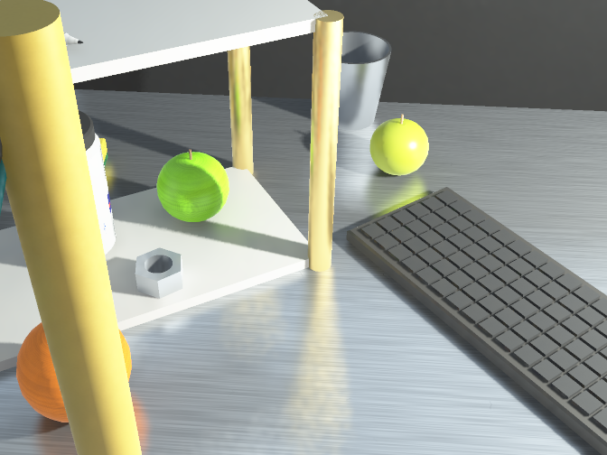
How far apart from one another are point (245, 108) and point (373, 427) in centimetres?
35.2

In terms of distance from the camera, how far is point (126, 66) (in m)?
0.517

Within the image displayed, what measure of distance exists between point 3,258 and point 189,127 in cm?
28.6

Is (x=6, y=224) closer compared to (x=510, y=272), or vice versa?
(x=510, y=272)

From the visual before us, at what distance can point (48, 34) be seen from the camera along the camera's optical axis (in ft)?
0.630

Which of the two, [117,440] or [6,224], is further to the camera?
[6,224]

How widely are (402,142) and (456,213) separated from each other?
97mm

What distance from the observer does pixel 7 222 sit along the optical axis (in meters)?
0.760

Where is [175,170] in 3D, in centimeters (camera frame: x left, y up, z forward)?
(11.7, 5.3, 71.3)

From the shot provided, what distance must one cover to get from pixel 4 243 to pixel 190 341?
0.216 m

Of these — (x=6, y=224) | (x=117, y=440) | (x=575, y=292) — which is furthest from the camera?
(x=6, y=224)

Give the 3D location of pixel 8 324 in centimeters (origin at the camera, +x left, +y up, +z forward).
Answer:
(24.2, -8.0, 63.7)

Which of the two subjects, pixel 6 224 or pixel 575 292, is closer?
pixel 575 292

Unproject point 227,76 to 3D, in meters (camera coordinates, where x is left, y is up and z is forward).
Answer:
(0.125, 0.248, 1.274)

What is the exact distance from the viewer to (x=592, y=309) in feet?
2.146

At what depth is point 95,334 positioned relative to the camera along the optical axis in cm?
25.3

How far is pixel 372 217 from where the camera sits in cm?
77.7

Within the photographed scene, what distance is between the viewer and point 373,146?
0.815 m

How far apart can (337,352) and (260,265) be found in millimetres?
116

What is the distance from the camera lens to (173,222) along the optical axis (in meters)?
0.748

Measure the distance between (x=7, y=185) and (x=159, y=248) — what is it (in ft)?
1.545

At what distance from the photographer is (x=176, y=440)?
56.4 cm

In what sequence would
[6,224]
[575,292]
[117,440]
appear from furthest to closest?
[6,224] → [575,292] → [117,440]
